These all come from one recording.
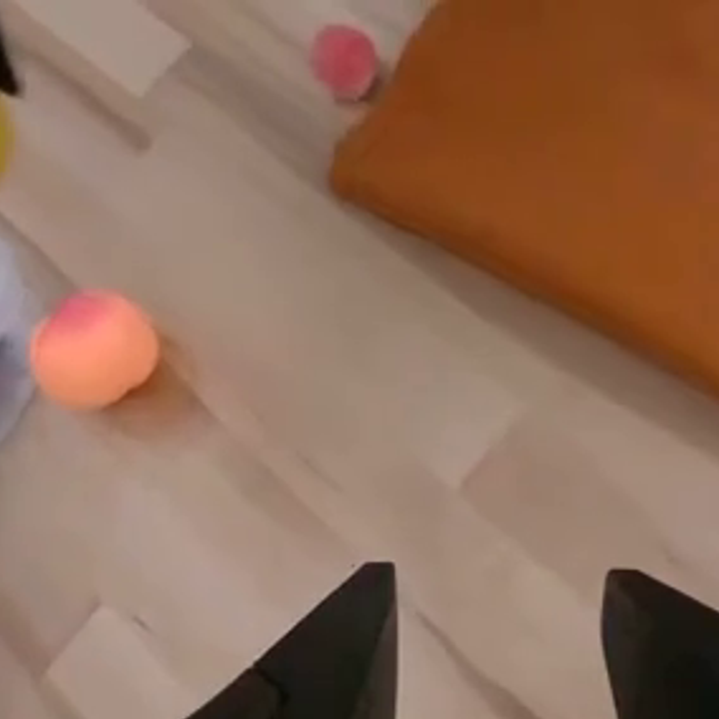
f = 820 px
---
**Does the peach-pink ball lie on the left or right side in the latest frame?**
left

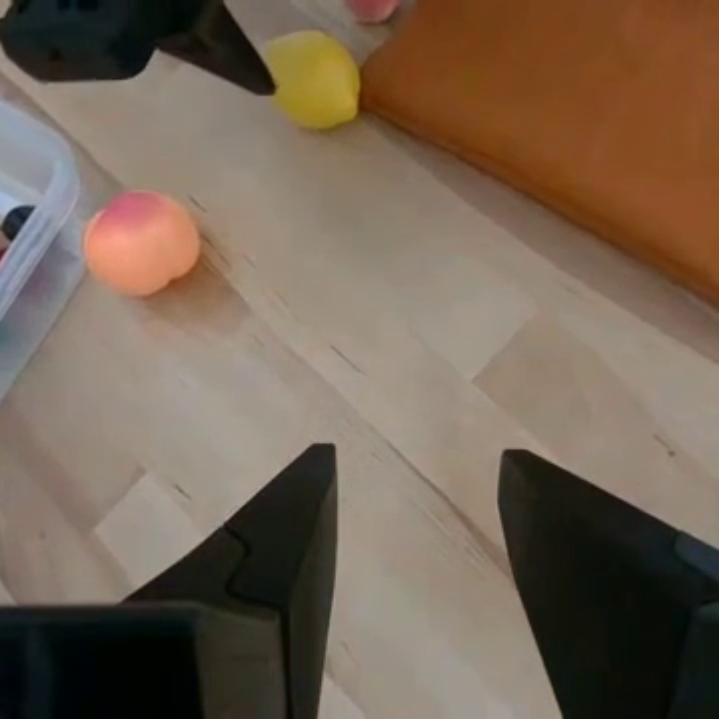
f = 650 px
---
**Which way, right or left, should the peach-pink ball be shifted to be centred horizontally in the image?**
right

